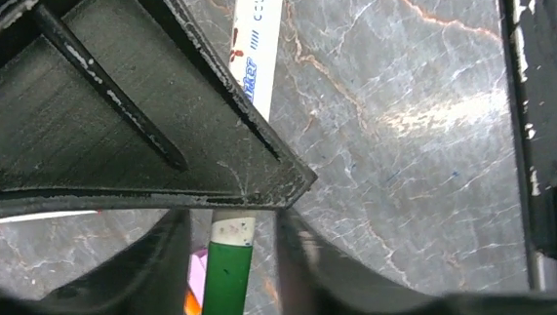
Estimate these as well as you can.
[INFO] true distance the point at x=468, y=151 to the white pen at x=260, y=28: 7.6 inches
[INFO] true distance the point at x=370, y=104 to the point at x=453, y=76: 1.9 inches
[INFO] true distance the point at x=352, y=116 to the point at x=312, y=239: 6.6 inches
